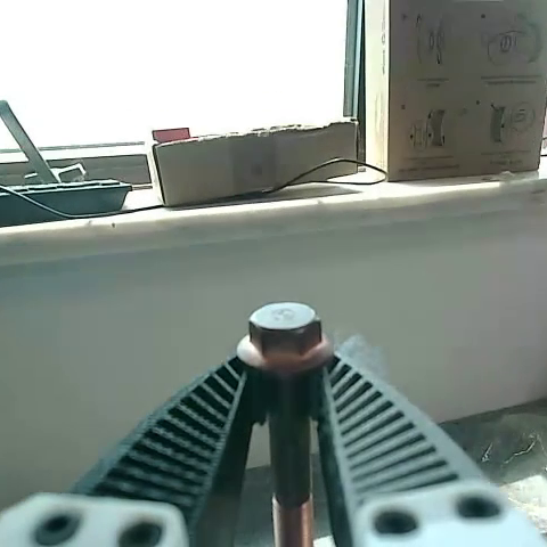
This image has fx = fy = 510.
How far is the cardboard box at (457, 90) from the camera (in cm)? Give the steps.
Real span ≈ 19.6 cm
Endpoints: (366, 90), (546, 90)
Span in pixels = 546 - 366 = 180 px
Distance = focal length × real span / span in pixels = 510 × 19.6 / 180 = 55.5 cm
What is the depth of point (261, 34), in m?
0.765
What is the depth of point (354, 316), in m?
0.521
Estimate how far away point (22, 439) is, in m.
0.453
